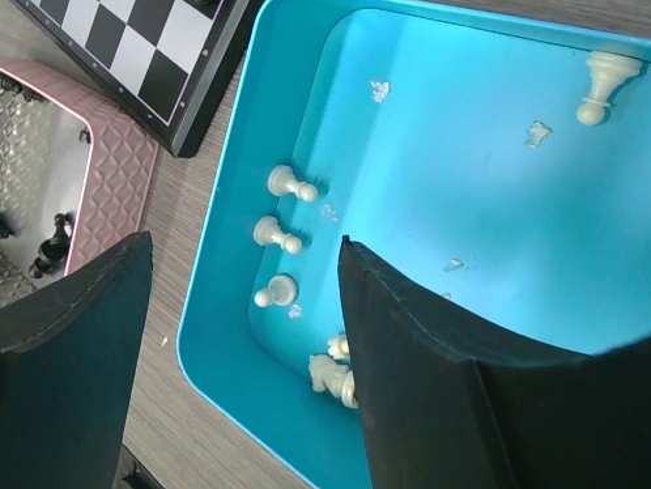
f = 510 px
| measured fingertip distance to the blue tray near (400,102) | 0.116 m |
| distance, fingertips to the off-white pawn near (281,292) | 0.118 m |
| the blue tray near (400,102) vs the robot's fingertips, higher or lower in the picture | Higher |
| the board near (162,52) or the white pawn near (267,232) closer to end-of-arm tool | The white pawn |
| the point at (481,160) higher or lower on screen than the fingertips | Higher |
